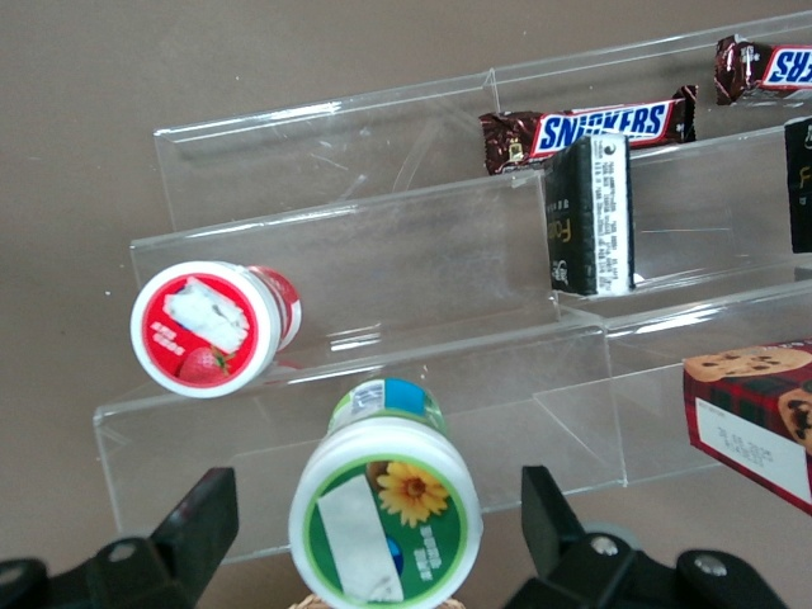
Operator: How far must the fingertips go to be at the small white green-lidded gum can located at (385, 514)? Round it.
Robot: Looks like 2 cm.
